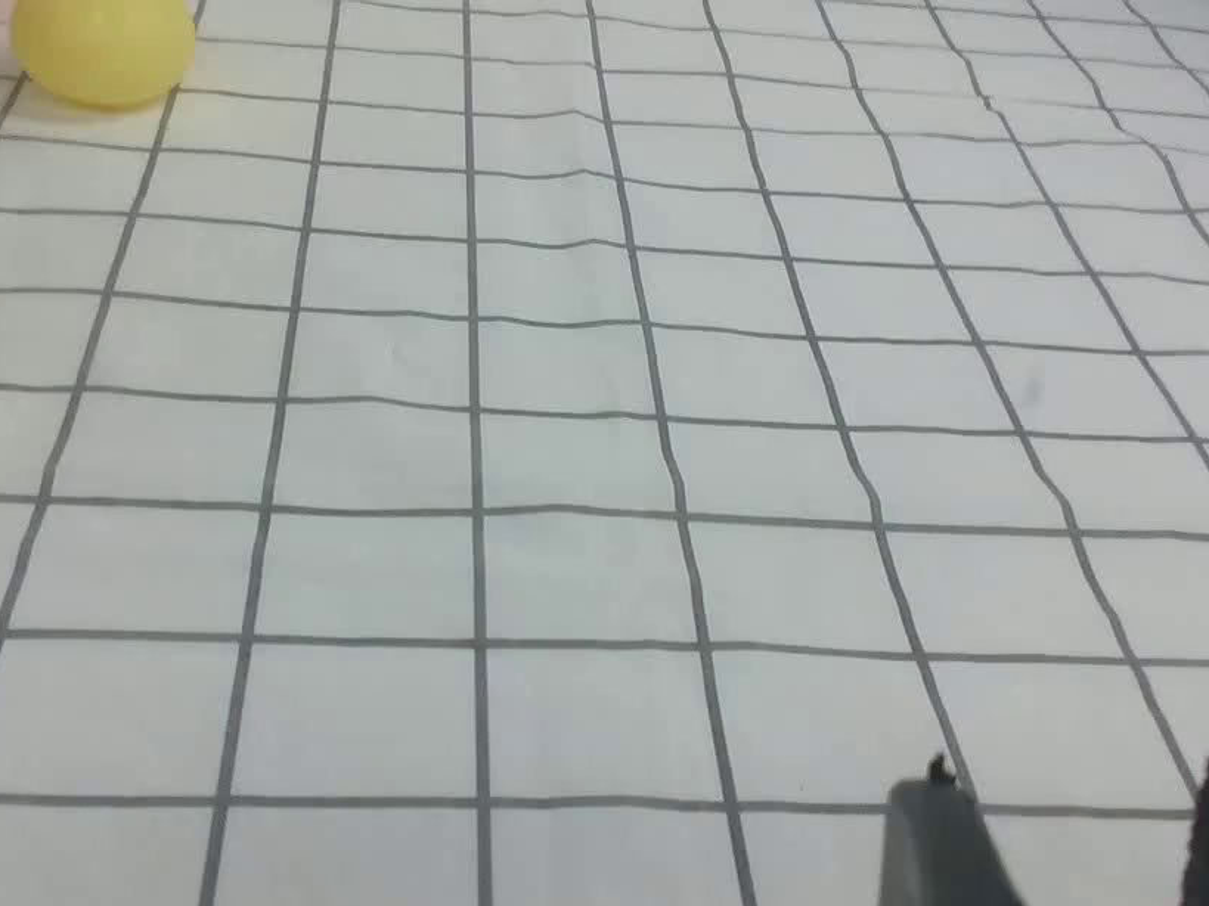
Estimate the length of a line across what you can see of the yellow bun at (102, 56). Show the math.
Real span ≈ 5.6 cm
Edges: (14, 56), (194, 56)
Span in the image = 194 − 14 = 180 px
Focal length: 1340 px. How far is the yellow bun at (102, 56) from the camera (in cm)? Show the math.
Depth = focal length × real span ÷ span in the image = 1340 × 5.6 ÷ 180 = 41.7 cm
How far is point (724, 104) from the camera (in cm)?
49.1
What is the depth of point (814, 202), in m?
0.445
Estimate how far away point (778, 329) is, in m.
0.391
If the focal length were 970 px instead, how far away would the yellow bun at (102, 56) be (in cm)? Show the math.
Depth = focal length × real span ÷ span in the image = 970 × 5.6 ÷ 180 = 30.2 cm
